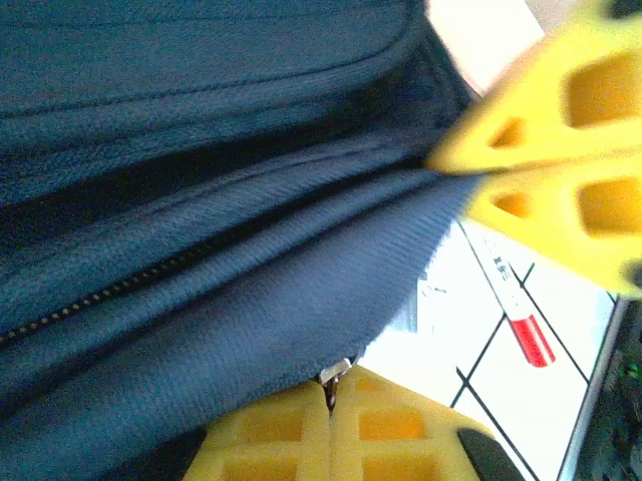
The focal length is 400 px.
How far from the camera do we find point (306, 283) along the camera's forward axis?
0.06 metres

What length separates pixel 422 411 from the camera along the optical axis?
0.230 ft

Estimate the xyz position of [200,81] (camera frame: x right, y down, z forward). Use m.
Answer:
(-0.021, -0.029, 0.071)

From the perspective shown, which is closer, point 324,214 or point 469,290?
point 324,214

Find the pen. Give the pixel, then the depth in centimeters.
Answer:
[511,301], 27.1 centimeters

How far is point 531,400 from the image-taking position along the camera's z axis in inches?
10.61

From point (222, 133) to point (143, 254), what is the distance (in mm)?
29

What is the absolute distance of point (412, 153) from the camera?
0.08 m

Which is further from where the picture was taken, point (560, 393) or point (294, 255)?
point (560, 393)

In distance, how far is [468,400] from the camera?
9.48 inches

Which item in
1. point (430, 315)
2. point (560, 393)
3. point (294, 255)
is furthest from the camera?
point (560, 393)

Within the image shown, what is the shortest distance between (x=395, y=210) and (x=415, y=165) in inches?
0.69

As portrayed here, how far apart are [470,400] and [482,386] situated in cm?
1.4

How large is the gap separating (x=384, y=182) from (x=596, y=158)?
0.04m

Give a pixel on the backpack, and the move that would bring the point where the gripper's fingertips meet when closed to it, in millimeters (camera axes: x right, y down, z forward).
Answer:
[201,251], offset (-20, -33, -30)

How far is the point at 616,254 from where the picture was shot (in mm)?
66

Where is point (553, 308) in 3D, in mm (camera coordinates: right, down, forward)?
(185, 52, 312)

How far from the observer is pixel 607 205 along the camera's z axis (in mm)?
71

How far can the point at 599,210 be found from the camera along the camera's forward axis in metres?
0.07
